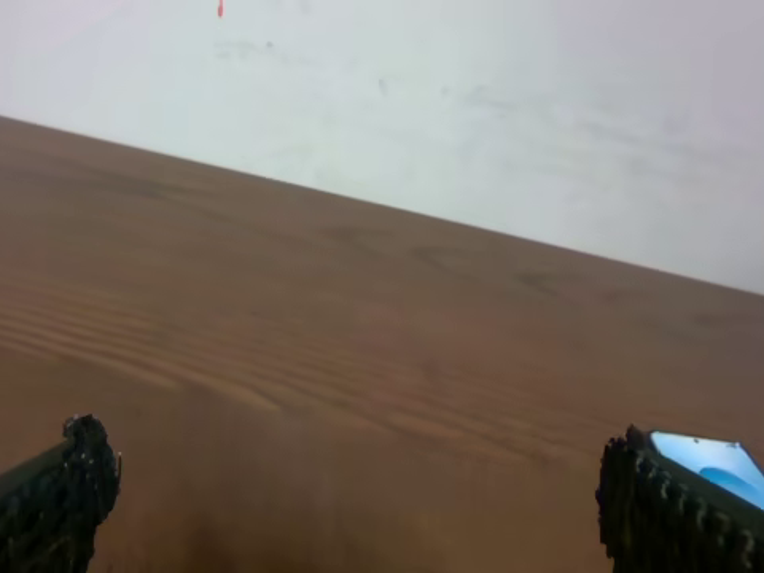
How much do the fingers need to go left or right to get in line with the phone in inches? Probably 9.7 inches to the right.
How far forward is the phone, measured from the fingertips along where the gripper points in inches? Roughly 7.6 inches.
